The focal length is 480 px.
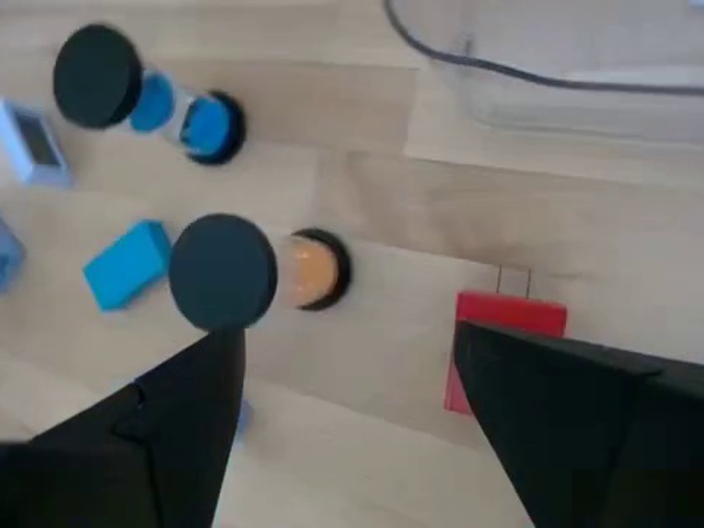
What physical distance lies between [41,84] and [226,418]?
0.367 meters

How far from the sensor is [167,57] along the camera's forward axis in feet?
0.991

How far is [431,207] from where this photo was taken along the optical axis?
0.251m

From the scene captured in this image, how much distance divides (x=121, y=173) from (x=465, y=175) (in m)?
0.227

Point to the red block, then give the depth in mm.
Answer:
(512,311), 213 mm

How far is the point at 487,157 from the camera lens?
24.3 cm

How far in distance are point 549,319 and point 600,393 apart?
150 mm

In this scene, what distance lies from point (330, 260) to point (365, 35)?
0.410 feet

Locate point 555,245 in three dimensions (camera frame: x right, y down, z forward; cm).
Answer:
(9.6, -0.9, 23.4)

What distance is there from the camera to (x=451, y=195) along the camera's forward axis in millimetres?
248

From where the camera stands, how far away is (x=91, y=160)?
0.323 m

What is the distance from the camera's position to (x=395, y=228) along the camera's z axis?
25.7 cm

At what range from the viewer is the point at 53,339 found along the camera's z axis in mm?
335

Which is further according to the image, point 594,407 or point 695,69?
point 695,69

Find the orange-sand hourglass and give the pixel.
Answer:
(236, 270)

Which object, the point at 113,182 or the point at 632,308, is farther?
the point at 113,182

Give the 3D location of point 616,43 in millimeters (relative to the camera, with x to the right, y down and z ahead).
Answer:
(120, -101, 226)

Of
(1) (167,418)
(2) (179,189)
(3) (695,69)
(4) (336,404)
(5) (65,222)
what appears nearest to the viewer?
(1) (167,418)

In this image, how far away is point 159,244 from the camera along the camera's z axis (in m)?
0.290
